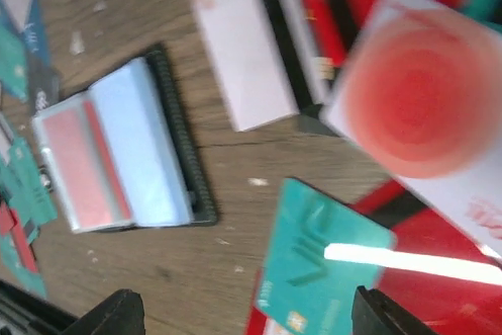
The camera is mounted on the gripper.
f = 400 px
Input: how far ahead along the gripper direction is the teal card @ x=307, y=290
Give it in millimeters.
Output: 79mm
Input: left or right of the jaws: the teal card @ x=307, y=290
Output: right
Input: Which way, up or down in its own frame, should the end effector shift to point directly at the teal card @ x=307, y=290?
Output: down
